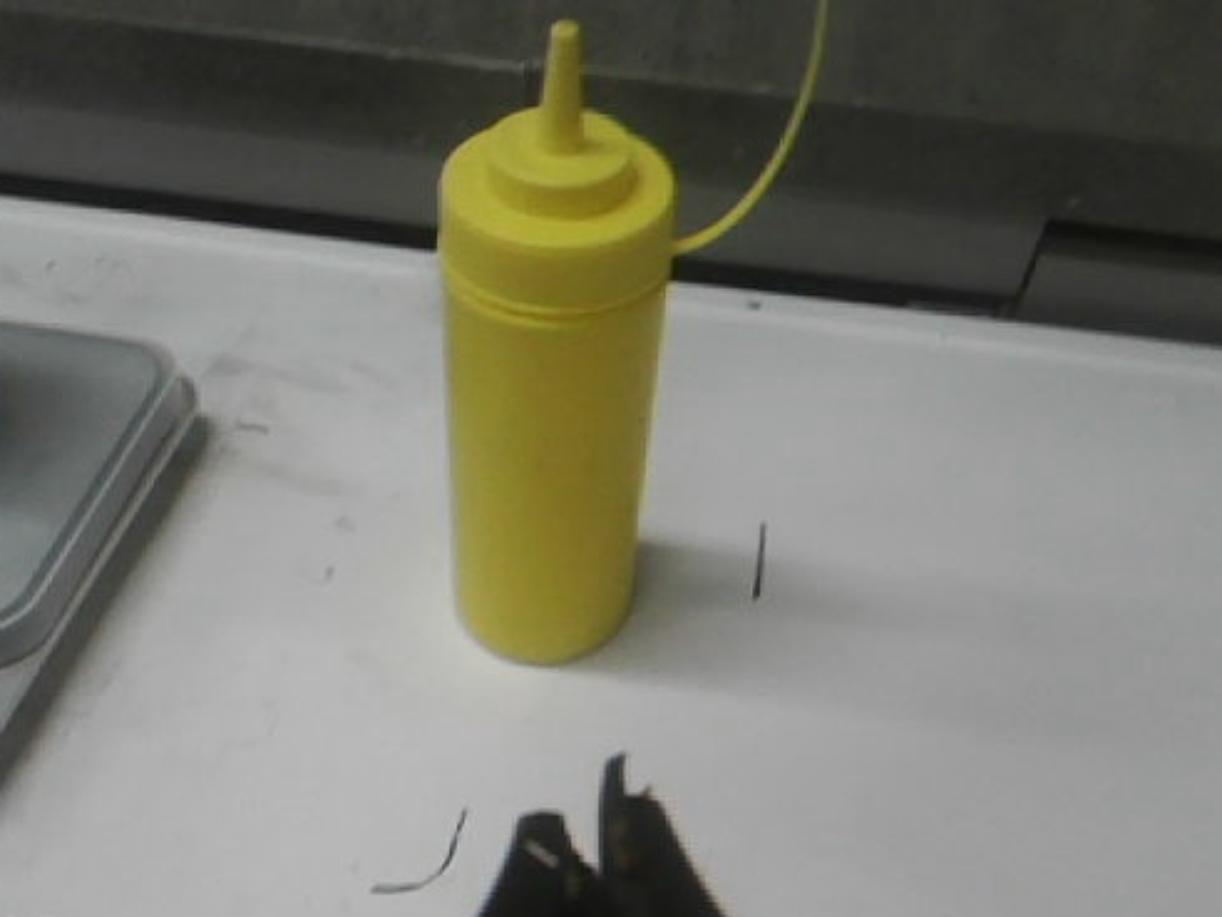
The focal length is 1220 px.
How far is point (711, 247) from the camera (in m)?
0.56
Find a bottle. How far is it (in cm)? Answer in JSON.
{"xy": [560, 197], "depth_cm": 29.8}
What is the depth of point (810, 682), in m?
0.42
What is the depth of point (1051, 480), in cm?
49.3
